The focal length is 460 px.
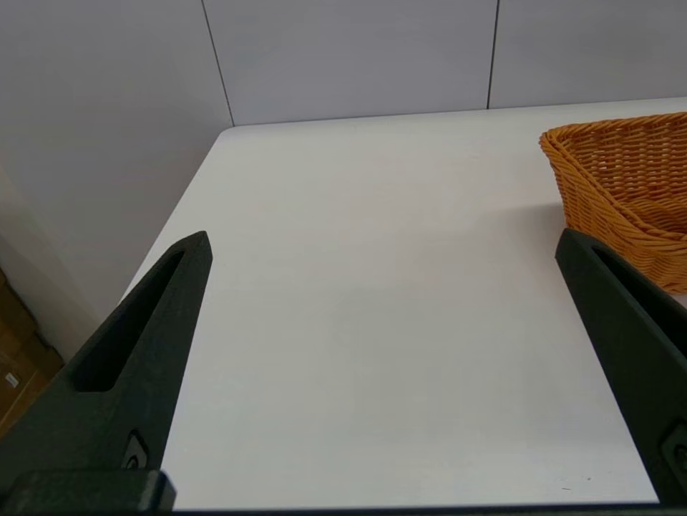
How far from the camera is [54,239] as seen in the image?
0.899m

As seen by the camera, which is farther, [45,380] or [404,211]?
[45,380]

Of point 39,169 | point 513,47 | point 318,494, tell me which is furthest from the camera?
point 39,169

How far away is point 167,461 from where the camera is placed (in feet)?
1.005

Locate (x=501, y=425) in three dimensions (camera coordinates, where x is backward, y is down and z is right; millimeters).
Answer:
(-304, 112, 106)

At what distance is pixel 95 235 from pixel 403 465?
801 mm

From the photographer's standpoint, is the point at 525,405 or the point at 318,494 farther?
the point at 525,405

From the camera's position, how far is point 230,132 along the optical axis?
2.303 ft

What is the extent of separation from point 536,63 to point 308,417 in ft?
1.904

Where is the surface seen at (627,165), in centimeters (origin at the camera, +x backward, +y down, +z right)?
(-45.0, -9.2, 28.3)

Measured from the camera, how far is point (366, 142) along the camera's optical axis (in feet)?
2.086

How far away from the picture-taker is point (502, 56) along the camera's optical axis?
25.03 inches

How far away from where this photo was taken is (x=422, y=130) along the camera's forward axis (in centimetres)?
64.9

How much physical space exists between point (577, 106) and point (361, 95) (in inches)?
12.54

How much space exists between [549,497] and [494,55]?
567mm

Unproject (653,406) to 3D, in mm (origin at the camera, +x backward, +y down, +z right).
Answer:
(-81, 27, 56)

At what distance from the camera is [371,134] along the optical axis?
65.4 cm

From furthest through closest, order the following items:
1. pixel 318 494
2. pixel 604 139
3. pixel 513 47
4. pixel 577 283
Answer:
pixel 513 47, pixel 604 139, pixel 318 494, pixel 577 283

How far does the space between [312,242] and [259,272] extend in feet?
0.210

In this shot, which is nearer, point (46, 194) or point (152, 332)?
point (152, 332)

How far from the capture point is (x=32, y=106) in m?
0.720

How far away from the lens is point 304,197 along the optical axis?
0.541 m

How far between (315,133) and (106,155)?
0.364 metres
